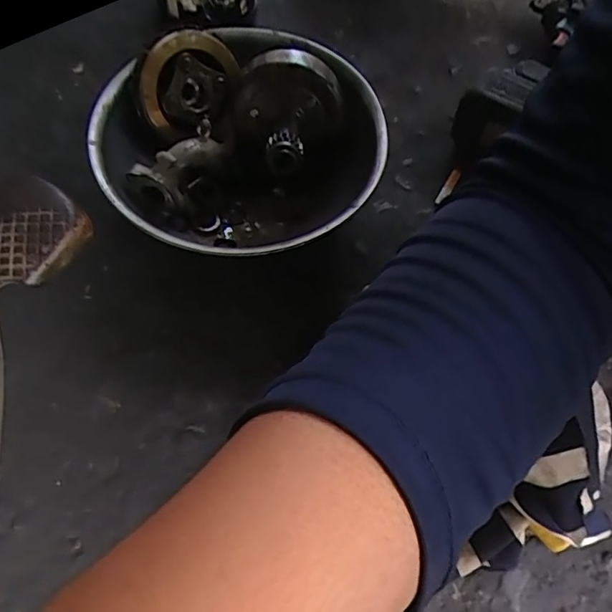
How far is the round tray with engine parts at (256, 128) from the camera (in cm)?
48.4
